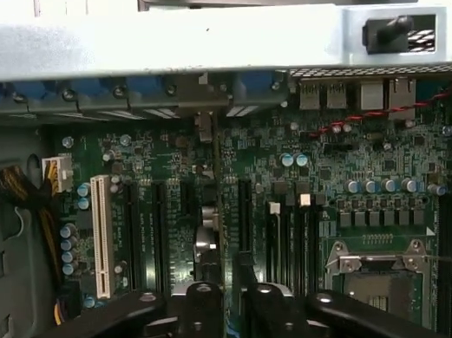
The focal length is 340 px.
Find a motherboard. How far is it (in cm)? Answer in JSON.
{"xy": [331, 198], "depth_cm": 24.4}
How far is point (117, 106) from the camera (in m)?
0.14
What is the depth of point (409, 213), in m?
0.24
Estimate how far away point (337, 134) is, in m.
0.24
